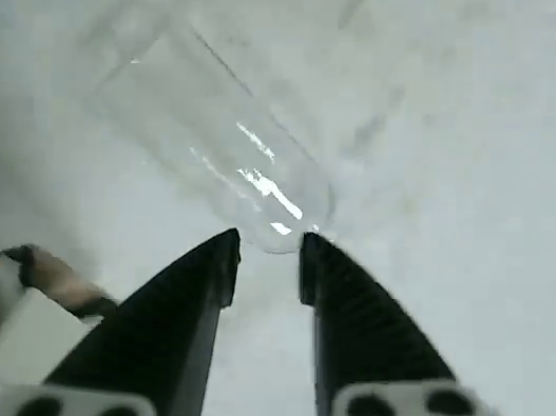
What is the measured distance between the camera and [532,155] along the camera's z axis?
19.4 centimetres

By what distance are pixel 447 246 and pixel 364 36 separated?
10.2cm

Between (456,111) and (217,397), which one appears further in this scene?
(217,397)

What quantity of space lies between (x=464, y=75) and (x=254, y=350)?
171mm

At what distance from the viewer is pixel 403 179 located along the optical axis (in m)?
0.204

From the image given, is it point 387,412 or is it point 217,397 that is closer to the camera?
point 387,412

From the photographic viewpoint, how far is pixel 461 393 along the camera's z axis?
0.260 feet

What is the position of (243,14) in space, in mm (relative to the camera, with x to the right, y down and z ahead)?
(-13, -73, 177)

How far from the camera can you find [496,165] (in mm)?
198

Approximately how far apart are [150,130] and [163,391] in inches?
5.48

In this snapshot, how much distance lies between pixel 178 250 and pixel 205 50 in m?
0.097

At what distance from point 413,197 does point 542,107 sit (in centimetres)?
6.0

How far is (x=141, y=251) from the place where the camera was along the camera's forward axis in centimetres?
23.3

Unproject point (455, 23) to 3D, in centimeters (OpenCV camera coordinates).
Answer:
(6.5, -6.8, 17.3)

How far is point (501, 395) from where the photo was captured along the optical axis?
0.259 metres

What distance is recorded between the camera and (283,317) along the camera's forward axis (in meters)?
0.246

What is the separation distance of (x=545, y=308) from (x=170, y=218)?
184mm

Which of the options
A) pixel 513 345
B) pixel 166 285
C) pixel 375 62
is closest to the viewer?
pixel 166 285

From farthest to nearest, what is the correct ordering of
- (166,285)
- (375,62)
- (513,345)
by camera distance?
1. (513,345)
2. (375,62)
3. (166,285)

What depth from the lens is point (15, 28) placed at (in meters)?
0.185

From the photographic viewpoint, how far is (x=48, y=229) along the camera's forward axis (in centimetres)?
23.0

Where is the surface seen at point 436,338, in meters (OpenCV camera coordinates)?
(0.081, 0.067, 0.244)
